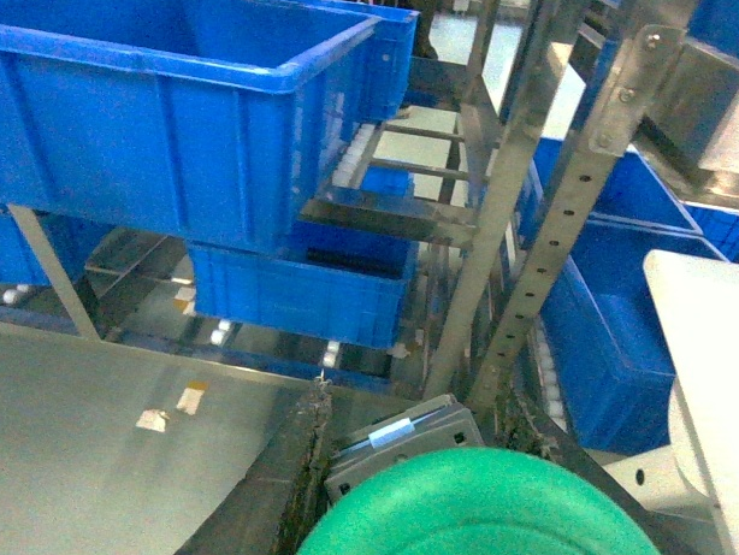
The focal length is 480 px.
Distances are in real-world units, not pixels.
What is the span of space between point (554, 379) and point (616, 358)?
0.221 metres

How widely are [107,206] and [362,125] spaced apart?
1.693 feet

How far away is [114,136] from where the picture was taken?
41.5cm

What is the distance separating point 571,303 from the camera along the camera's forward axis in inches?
32.35

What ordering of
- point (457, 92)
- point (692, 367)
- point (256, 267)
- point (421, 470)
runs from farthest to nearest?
point (457, 92), point (256, 267), point (692, 367), point (421, 470)

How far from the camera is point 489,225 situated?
23.28 inches

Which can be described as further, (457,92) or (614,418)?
(457,92)

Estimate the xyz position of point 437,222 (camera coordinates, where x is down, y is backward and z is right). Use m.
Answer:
(-0.070, -0.602, 0.086)

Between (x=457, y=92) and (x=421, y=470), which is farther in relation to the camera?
(x=457, y=92)

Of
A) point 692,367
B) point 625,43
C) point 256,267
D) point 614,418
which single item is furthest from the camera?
point 256,267

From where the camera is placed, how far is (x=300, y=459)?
0.074 metres

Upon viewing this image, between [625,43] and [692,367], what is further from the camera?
[625,43]

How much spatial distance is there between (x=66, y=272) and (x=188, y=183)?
1.591 feet

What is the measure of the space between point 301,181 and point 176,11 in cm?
50.7

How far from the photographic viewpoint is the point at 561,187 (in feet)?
1.858

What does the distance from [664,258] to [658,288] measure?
36 mm

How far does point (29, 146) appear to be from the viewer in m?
0.426

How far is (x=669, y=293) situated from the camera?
447mm

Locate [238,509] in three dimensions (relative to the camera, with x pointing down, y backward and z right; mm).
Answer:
(32, -65, -18)

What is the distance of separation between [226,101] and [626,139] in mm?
404

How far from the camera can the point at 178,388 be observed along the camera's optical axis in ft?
3.858

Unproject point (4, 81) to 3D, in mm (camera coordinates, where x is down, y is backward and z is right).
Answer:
(-160, -394, -297)

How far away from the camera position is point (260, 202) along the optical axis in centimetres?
43.5
